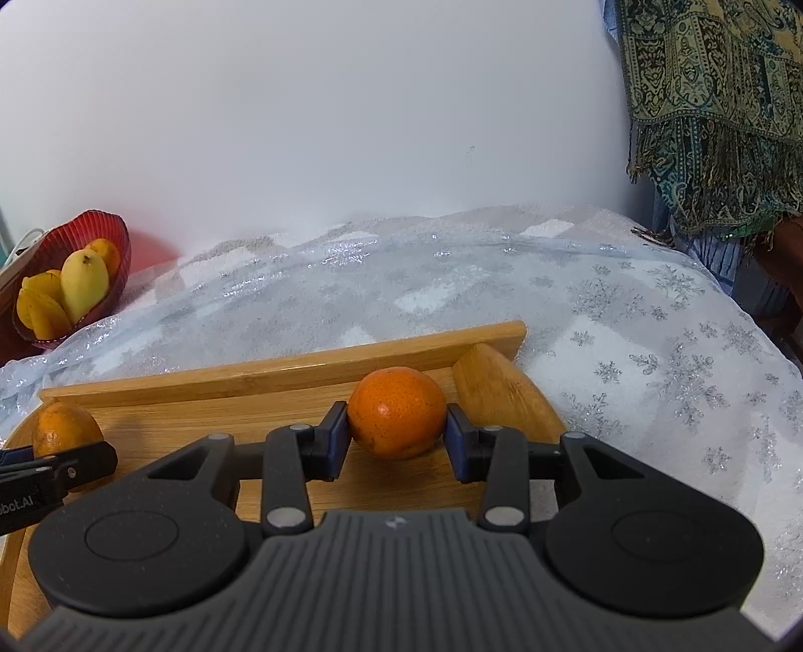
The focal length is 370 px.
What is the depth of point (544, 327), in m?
0.242
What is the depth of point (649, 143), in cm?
35.1
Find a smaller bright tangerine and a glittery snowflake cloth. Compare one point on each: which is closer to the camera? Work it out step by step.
Smaller bright tangerine: pixel (397, 412), depth: about 12.2 cm
Glittery snowflake cloth: pixel (653, 351), depth: about 20.7 cm
Depths: 12.2 < 20.7
Closer: smaller bright tangerine
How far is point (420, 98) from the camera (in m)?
0.413
